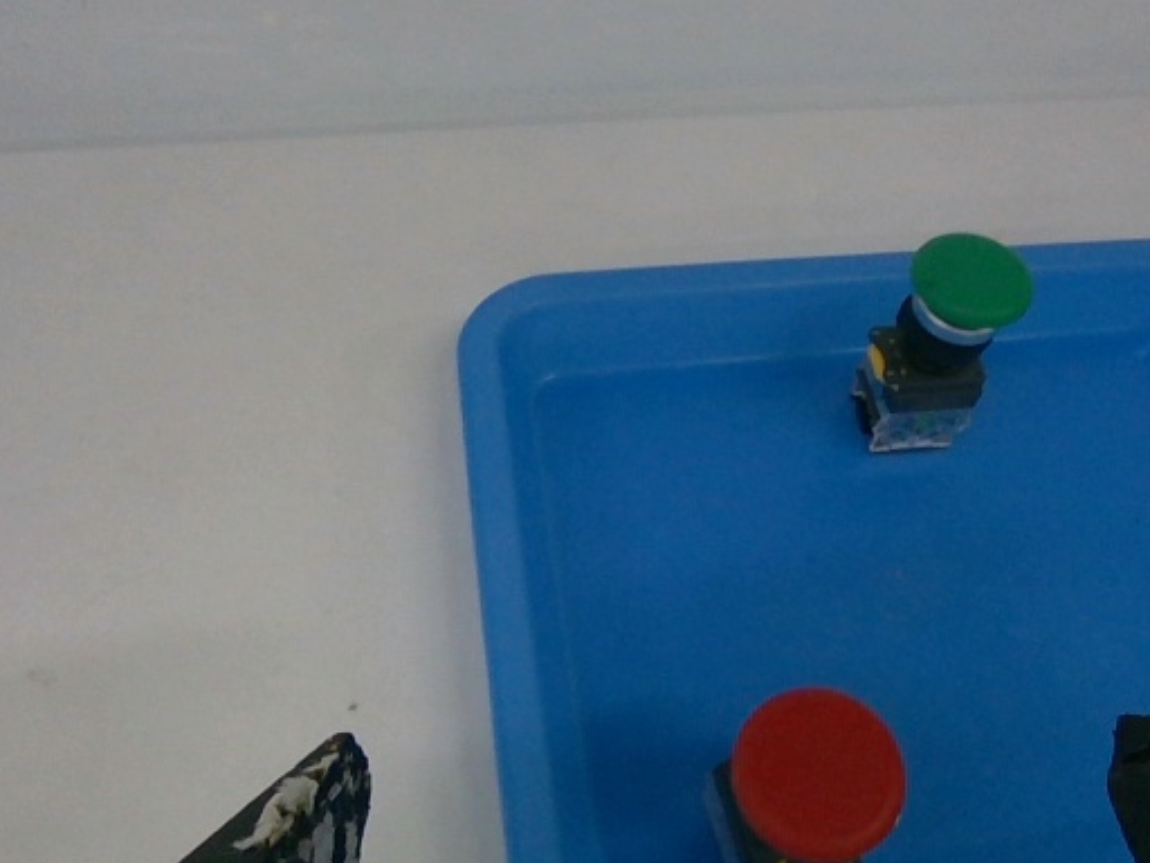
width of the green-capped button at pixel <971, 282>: 3.7 cm
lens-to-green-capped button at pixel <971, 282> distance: 27.5 cm
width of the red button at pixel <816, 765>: 3.7 cm
